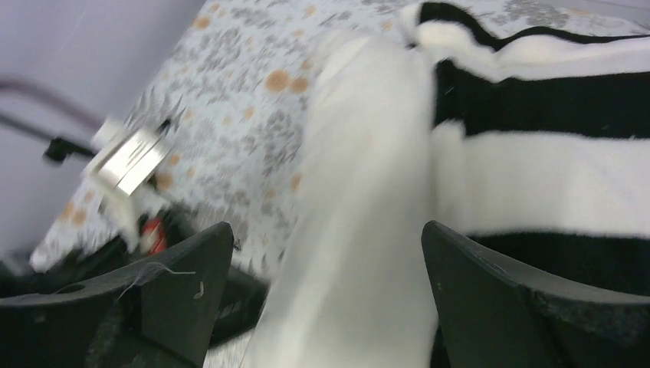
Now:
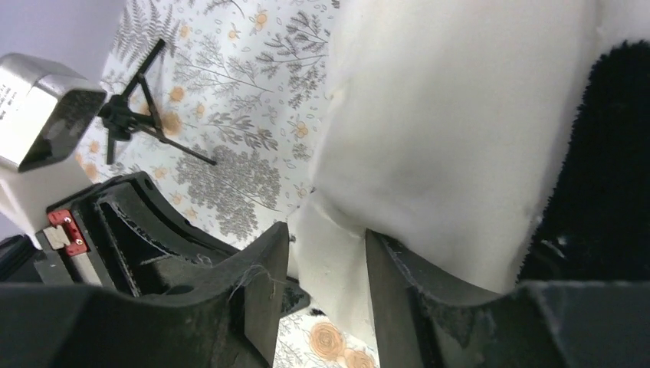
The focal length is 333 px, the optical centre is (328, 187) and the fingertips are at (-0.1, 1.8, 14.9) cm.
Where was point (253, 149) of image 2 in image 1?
[229, 205]
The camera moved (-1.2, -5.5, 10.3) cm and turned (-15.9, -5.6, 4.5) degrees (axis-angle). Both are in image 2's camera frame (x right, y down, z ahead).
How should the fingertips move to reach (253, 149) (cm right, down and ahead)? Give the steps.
Match in image 1: (229, 205)
Lens distortion: small
Without the rotation = (229, 205) rotated by (15.9, 5.6, -4.5) degrees = (260, 119)
Disparity in y = 119 - 149 = -30 px
Pixels from centre = 119 - 187 = -68 px
Depth = (focal length · move down - pixels from centre · move ahead) / disparity = (333 · (-5.5) - (-68) · 10.3) / (-30) = (-1831.5 - (-700.4)) / (-30) = -1131.1 / (-30) = 37.7 cm
Right of the camera = (x - centre x) · depth / focal length = (253 - 328) · 37.7 / 333 = -8.5 cm
Down from the camera = (y - centre y) · depth / focal length = (149 - 187) · 37.7 / 333 = -4.3 cm
Offset = (right, down, depth) - fingertips = (-8.5, -4.3, 37.7) - (-0.1, 1.8, 14.9) = (-8.4, -6.1, 22.8) cm
Is that point where the fingertips would close? no
